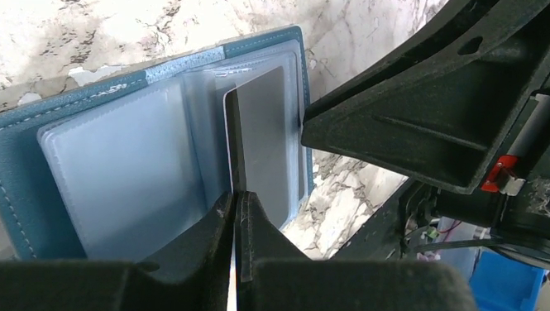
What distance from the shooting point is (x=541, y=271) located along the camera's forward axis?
0.738 m

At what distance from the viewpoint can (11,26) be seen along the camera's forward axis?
0.098 m

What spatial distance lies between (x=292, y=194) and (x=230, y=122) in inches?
2.88

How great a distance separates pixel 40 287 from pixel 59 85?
10.0cm

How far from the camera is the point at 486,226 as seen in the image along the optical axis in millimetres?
399

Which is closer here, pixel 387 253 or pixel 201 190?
pixel 201 190

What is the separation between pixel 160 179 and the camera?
0.132 m

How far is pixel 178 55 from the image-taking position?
0.467 ft

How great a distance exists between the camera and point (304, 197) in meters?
0.218

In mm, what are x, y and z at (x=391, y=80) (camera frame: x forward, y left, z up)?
(158, -50, 32)

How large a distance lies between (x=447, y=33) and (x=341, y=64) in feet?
0.261

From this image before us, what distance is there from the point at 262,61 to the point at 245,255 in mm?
101

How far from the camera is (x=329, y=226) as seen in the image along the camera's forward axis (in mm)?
271

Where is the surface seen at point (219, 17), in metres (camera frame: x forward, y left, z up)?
(0.154, 0.024, 0.060)

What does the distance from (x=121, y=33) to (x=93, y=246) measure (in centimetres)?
7.4

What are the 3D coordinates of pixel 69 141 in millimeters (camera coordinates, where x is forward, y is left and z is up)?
(99, 59, 4)

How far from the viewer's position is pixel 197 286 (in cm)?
5.7

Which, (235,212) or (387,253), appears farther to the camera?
(387,253)

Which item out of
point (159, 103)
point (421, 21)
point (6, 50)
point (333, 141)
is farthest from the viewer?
point (421, 21)

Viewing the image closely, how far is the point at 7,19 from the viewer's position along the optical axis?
3.83 inches

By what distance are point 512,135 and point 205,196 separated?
131 mm

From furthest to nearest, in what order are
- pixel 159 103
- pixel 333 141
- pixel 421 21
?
pixel 421 21, pixel 333 141, pixel 159 103

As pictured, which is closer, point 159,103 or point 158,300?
point 158,300
